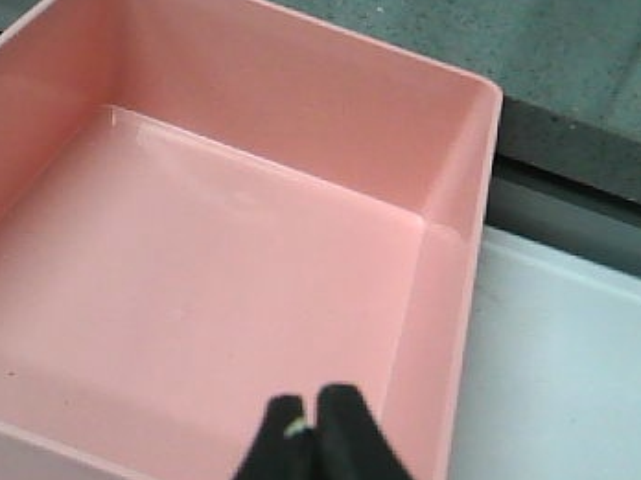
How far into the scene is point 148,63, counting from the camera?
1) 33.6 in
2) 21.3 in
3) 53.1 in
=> 2)
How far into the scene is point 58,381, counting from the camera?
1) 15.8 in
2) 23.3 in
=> 1)
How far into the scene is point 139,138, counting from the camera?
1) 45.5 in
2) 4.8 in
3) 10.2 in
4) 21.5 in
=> 4)
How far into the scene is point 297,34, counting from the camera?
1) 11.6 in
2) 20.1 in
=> 2)
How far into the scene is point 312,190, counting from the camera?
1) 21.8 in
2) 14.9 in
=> 1)
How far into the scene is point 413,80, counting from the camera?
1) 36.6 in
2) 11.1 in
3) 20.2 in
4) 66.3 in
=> 3)
